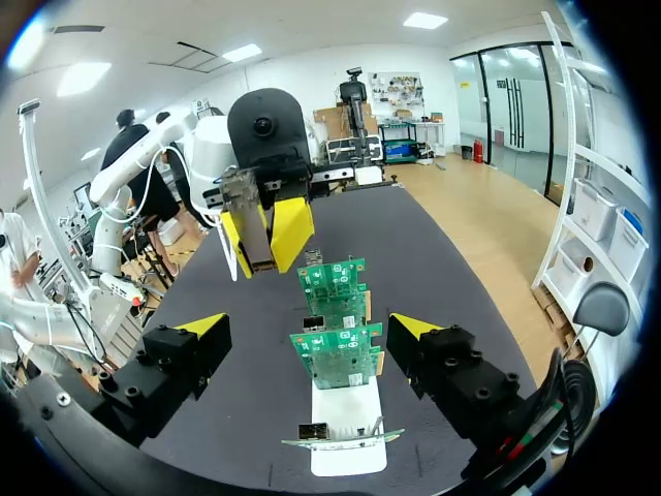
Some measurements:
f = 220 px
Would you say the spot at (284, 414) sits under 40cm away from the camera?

yes

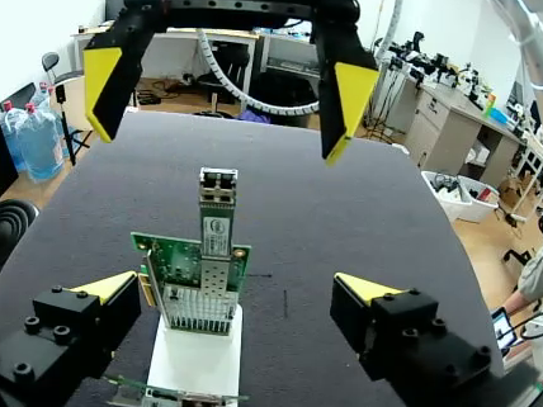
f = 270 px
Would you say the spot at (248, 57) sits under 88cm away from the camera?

no

